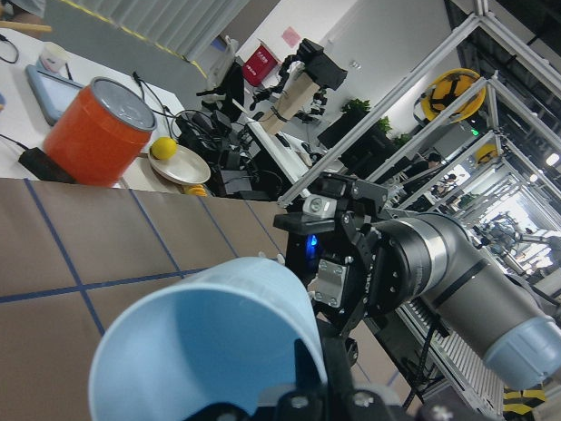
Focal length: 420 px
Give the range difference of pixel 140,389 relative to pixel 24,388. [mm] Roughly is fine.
approximately -330 millimetres

